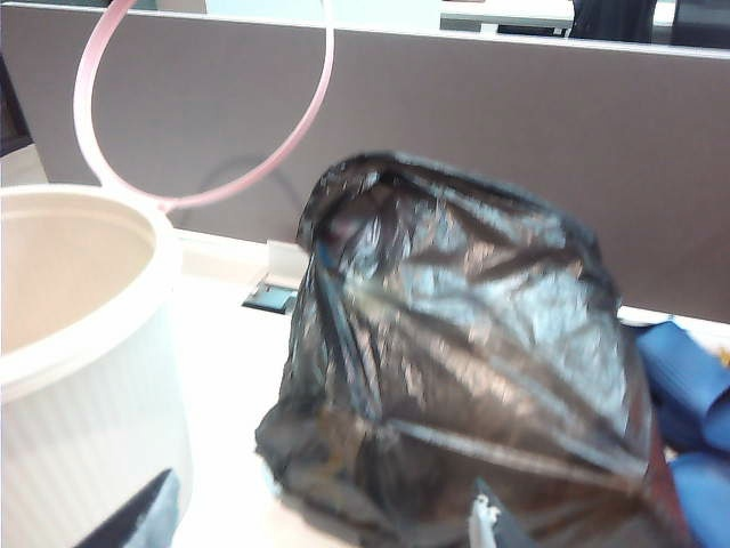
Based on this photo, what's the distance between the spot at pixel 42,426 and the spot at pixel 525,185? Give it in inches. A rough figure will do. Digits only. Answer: 21
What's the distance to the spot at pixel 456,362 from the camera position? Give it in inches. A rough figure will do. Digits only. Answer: 15
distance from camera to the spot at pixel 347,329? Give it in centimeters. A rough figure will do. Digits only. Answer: 41
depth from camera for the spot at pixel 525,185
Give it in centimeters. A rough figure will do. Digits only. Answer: 63
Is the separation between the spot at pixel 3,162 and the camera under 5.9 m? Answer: Yes
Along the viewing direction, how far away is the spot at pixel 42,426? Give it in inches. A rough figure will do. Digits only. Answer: 11
